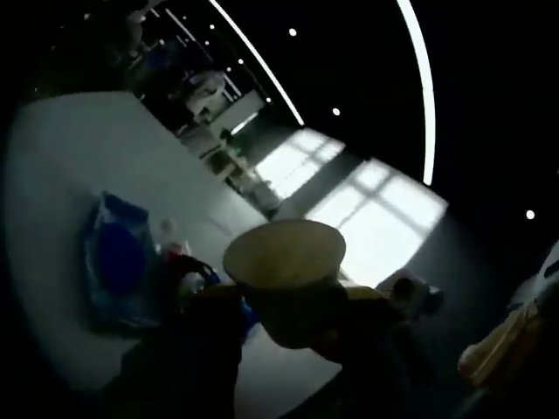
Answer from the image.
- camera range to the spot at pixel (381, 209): 8.3 feet
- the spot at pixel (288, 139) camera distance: 15.5 feet
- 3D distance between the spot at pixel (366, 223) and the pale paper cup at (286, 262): 8.9 feet
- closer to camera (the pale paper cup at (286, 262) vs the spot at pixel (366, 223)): The pale paper cup at (286, 262)
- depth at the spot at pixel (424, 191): 7.5 feet
